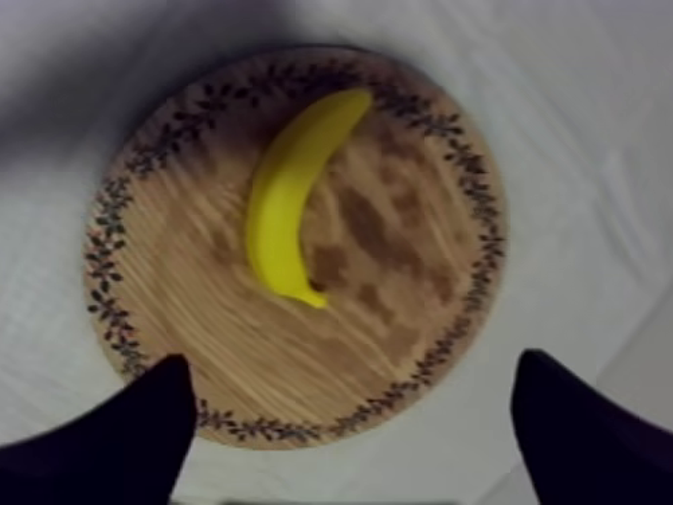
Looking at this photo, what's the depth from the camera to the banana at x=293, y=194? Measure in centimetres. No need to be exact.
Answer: 29 cm.
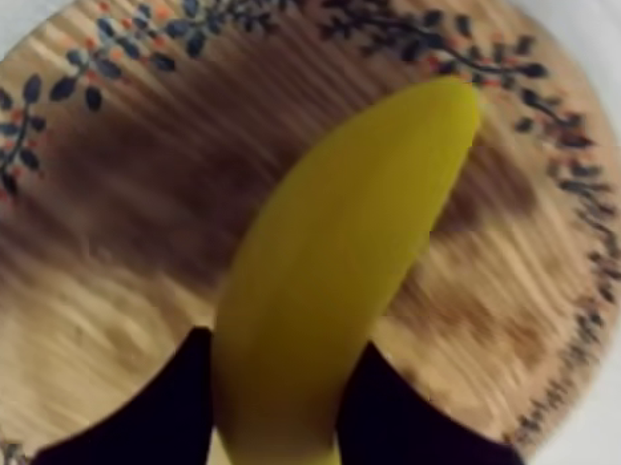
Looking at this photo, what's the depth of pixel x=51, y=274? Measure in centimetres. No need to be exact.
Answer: 16 cm.
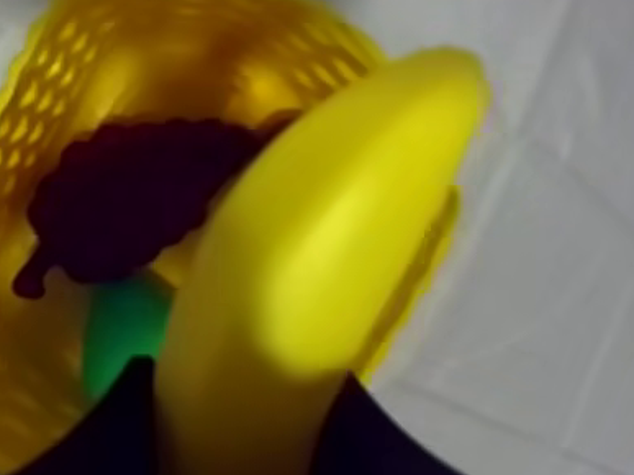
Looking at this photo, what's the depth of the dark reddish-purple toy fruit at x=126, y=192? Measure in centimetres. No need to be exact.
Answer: 26 cm.
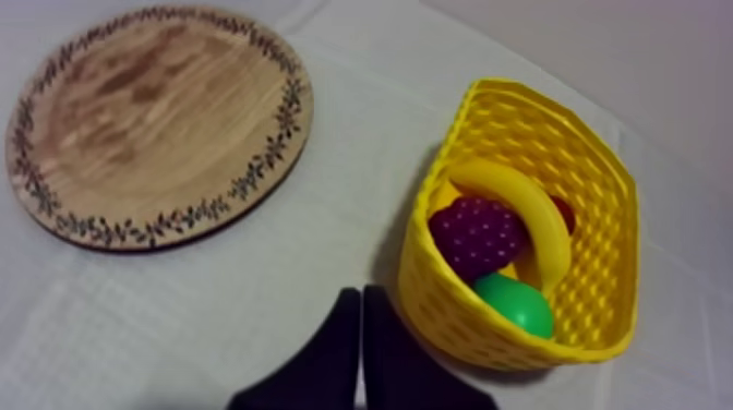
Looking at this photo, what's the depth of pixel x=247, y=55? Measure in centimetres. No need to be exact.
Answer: 40 cm.
